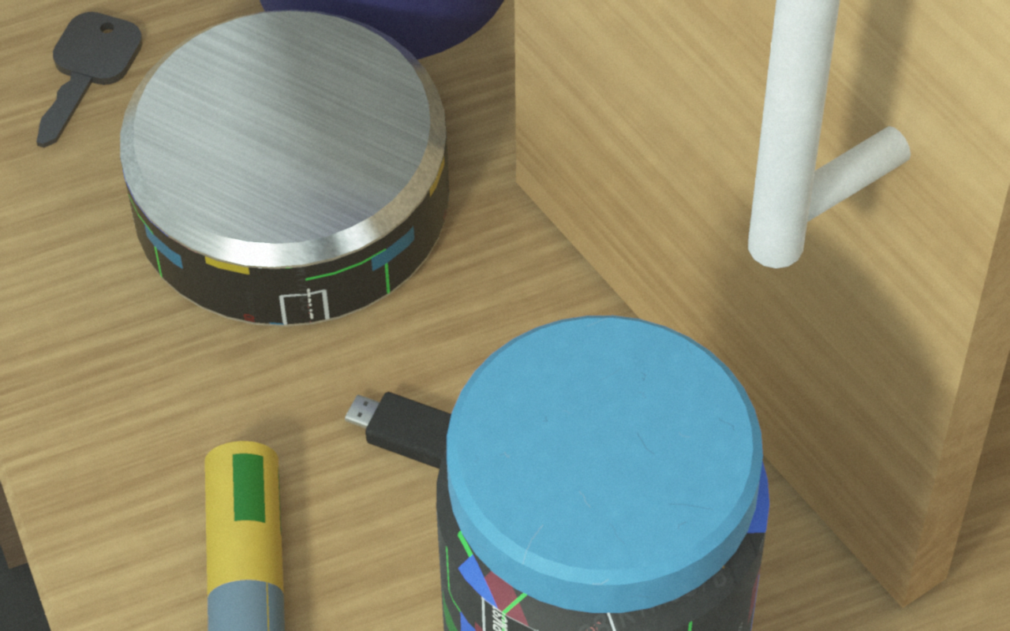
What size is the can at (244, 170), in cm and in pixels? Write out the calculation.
Physical span ≈ 8.3 cm
Edges: (125, 179), (446, 156)
Span in the image = √((446 − 125)² + (179 − 156)²) = 322 px
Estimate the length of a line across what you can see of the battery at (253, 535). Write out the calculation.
Physical span ≈ 1.8 cm
Edges: (206, 537), (281, 535)
Span in the image = √((281 − 206)² + (537 − 535)²) = 75 px
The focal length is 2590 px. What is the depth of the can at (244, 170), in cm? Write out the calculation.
Depth = focal length × physical span ÷ span in the image = 2590 × 8.3 ÷ 322 = 66.8 cm
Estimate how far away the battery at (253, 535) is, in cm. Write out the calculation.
Depth = focal length × physical span ÷ span in the image = 2590 × 1.8 ÷ 75 = 62.2 cm
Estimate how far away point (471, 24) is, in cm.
72.9
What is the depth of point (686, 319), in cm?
64.8
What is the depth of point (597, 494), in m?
0.483
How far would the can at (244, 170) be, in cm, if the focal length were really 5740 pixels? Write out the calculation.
Depth = focal length × physical span ÷ span in the image = 5740 × 8.3 ÷ 322 = 148.0 cm
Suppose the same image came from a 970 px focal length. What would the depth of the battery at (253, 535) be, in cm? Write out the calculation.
Depth = focal length × physical span ÷ span in the image = 970 × 1.8 ÷ 75 = 23.3 cm
